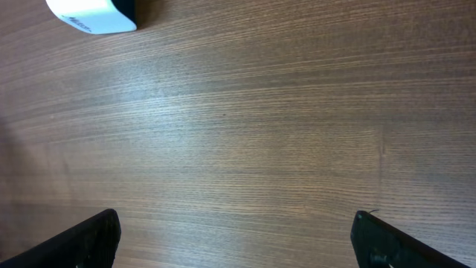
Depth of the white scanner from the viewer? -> around 28.3 cm
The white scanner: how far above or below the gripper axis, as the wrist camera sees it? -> 7.9 cm up
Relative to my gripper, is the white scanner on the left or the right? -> left
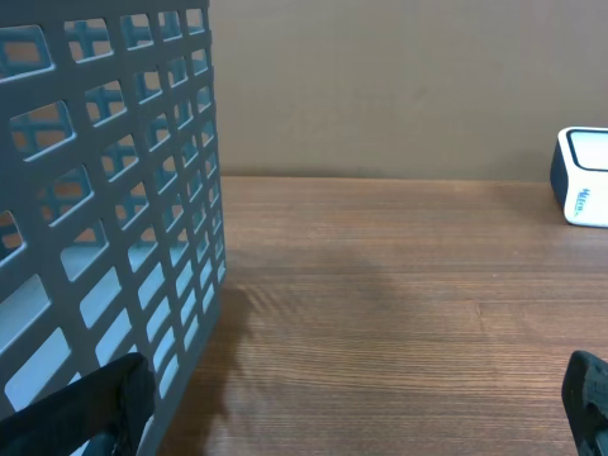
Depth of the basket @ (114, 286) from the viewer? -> around 17.9 cm
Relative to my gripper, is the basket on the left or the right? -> left
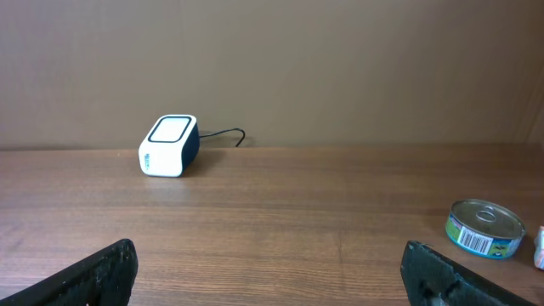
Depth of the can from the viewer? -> around 33.0 cm
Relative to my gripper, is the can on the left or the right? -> right
